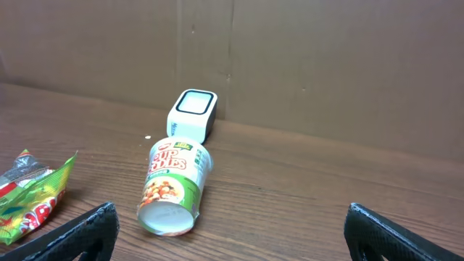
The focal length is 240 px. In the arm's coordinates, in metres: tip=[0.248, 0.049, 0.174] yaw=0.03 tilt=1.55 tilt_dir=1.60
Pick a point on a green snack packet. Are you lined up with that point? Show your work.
Green snack packet: pixel (32, 200)
Spot straight below the gripper: below the picture
Error right in the picture ~ -0.234 m
Error up in the picture ~ 0.149 m
Picture right, in the arm's axes = (cos(yaw), sin(yaw)) = (cos(0.03), sin(0.03)) = (1.000, 0.030)
Picture up, in the arm's axes = (-sin(yaw), cos(yaw)) = (-0.030, 1.000)
Move = error right * picture right + error up * picture up = -0.234 * (1.000, 0.030) + 0.149 * (-0.030, 1.000) = (-0.238, 0.142) m
Target = tip + move = (0.248, 0.049) + (-0.238, 0.142) = (0.010, 0.191) m
Length of the move = sqrt((-0.238)**2 + 0.142**2) = 0.277 m
Lined up (within 0.02 m)? 0.277 >= 0.02, so no
